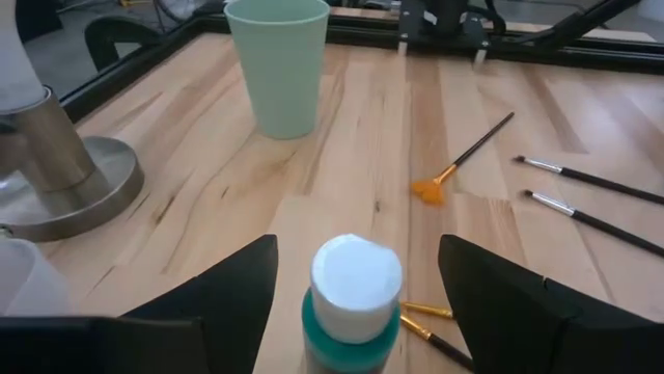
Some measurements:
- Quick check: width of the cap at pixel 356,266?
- approximately 2.4 centimeters
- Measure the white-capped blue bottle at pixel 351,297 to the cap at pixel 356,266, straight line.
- approximately 1.0 centimeters
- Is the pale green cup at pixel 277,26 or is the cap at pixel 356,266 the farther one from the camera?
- the pale green cup
